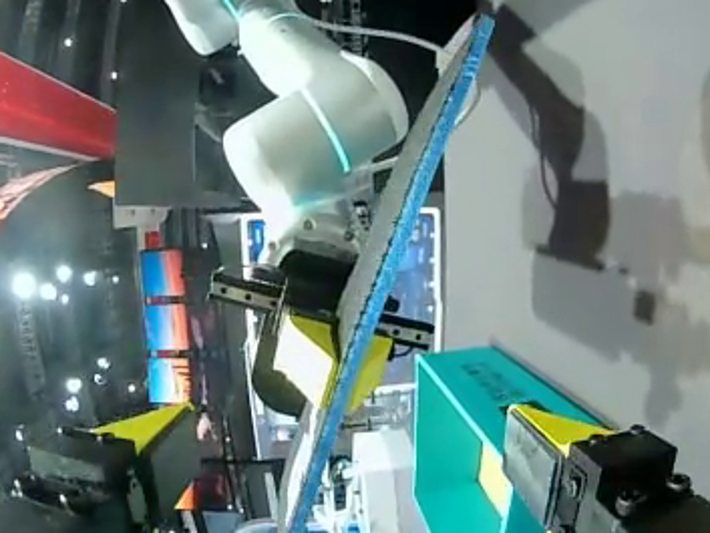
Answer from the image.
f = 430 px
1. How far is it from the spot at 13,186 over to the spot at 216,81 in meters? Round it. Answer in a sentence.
My estimate is 3.3 meters.
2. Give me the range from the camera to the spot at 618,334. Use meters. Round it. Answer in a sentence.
It's roughly 0.4 meters from the lens.
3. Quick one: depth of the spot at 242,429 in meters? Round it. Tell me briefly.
Somewhere near 6.1 meters.
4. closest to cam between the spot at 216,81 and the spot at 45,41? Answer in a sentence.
The spot at 216,81 is in front.
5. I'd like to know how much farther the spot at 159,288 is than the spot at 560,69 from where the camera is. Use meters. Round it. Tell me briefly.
by 5.6 meters
